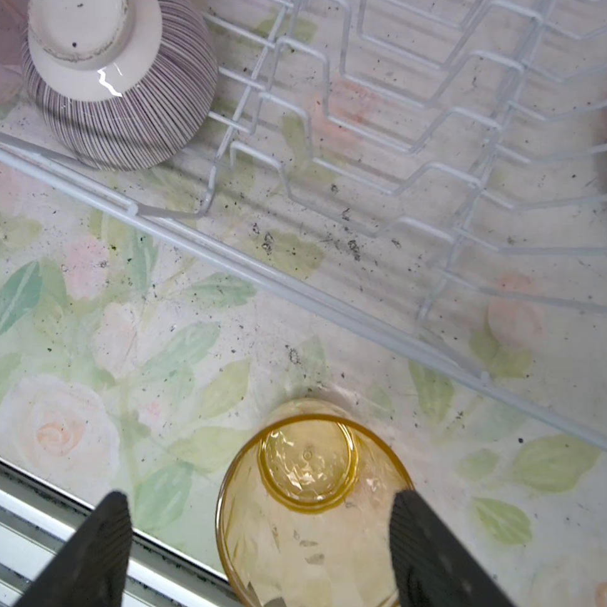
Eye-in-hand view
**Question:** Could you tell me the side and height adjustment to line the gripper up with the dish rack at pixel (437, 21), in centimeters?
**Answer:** right by 11.8 cm / up by 10.2 cm

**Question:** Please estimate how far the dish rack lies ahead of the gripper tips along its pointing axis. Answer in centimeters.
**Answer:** 24.9 cm

